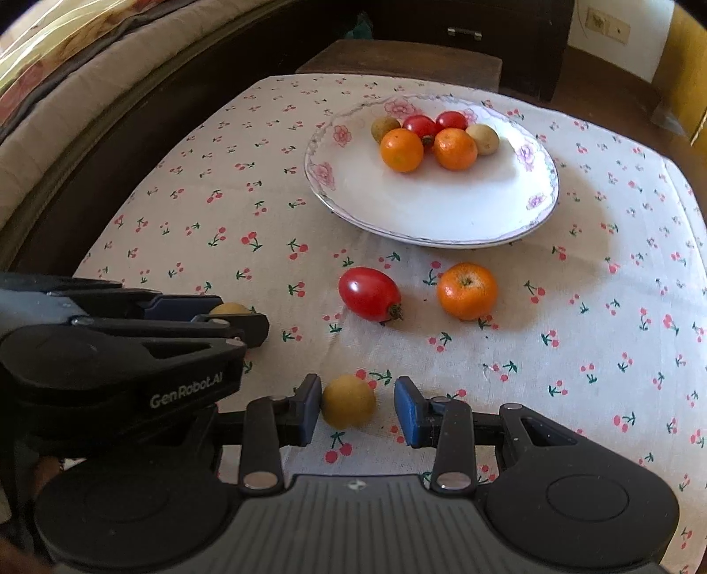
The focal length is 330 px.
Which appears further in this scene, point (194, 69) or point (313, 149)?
point (194, 69)

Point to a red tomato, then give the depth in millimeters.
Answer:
(369,293), 176 millimeters

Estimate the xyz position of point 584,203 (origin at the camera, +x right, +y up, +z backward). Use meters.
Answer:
(0.193, 0.088, -0.220)

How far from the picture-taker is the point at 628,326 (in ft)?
0.552

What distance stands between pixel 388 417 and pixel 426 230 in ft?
0.398

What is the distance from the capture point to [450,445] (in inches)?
2.78

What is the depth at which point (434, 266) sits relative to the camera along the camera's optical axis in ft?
0.677

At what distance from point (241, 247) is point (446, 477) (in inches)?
8.36

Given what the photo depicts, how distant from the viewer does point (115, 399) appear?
6.4 centimetres

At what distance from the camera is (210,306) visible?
0.612ft

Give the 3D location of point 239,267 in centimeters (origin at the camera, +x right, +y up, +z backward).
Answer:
(-8.1, 2.8, -22.1)

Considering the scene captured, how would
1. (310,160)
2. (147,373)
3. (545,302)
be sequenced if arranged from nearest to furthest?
1. (147,373)
2. (545,302)
3. (310,160)

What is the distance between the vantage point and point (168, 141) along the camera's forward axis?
0.333 m

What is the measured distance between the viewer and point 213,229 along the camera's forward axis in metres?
0.239

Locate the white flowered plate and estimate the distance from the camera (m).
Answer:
(420, 207), 0.223 m

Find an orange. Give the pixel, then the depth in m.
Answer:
(467, 290), 0.172 m

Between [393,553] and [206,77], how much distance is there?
51.7 cm

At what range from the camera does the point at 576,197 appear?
22.4cm

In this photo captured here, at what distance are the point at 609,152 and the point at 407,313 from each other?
302mm

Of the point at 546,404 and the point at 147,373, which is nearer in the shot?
the point at 147,373
